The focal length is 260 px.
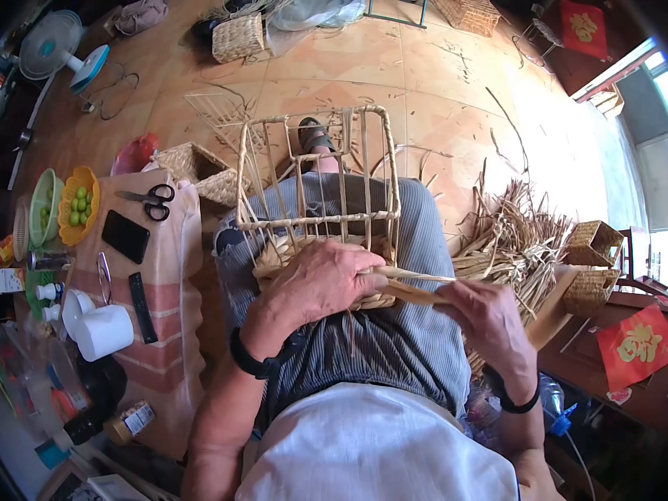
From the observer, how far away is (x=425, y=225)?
1.353 feet

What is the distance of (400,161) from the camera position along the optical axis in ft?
2.89

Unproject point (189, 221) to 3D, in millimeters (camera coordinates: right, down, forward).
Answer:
(-335, -70, 528)

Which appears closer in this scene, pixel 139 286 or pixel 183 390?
pixel 139 286

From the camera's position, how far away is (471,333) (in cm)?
25.9

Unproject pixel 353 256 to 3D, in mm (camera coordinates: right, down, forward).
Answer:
(22, 7, 290)

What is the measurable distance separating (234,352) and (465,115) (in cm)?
115.2

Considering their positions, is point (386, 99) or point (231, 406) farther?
point (386, 99)

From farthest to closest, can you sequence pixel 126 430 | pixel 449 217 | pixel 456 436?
1. pixel 449 217
2. pixel 126 430
3. pixel 456 436

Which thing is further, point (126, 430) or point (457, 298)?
point (126, 430)

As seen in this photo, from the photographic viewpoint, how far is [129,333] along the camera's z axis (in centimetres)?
39.0

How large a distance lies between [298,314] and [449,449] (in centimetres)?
23.6

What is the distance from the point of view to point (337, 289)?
0.914 feet

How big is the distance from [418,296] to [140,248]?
0.52 metres

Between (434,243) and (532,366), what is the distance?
256 mm

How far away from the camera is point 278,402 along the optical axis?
37.0cm

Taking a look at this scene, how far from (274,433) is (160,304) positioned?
338mm

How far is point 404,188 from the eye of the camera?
435 mm

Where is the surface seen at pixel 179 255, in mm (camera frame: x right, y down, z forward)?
(-347, 10, 502)

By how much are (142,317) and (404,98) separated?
111.9 centimetres

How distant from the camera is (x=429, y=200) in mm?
424

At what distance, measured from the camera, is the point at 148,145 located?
63.1cm

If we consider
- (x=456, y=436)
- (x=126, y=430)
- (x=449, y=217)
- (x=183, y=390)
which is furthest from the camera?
(x=449, y=217)
